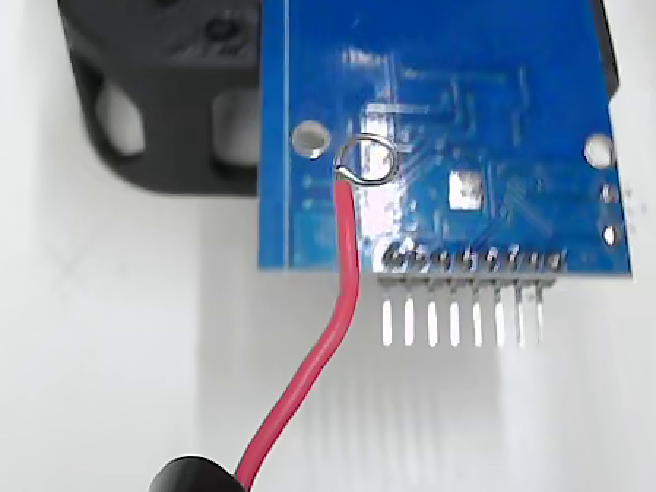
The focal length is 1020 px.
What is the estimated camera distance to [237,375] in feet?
0.929

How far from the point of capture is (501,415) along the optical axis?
28.4 cm

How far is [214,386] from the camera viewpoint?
0.282 metres

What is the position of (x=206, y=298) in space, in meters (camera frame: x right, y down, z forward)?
(-0.035, 0.015, 0.292)

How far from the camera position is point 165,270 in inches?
11.59

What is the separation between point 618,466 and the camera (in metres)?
0.280

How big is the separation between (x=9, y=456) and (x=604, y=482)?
0.172 metres

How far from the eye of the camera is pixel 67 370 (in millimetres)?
280

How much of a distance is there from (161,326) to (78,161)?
62mm

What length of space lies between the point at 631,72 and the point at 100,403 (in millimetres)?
210

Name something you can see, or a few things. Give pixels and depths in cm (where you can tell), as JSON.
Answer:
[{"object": "red wire", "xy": [316, 348]}, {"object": "black plastic block", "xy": [170, 54], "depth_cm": 24.2}, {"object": "ring terminal", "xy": [368, 158]}]

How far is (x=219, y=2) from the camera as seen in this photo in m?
0.249

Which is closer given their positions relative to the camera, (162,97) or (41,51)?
(162,97)

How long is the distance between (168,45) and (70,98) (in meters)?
0.086

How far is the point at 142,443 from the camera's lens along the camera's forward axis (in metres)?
0.274

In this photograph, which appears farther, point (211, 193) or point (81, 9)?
point (211, 193)

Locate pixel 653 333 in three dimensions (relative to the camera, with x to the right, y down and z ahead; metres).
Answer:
(0.101, 0.027, 0.297)
